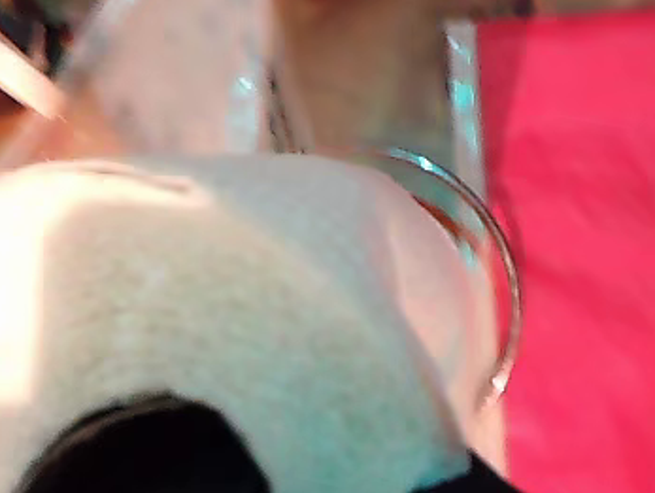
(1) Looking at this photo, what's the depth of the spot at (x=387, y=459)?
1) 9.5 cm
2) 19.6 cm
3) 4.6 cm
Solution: 1)
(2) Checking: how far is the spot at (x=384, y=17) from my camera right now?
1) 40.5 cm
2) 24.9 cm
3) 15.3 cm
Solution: 1)
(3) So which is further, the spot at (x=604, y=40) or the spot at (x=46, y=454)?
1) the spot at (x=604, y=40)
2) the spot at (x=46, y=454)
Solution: 1)
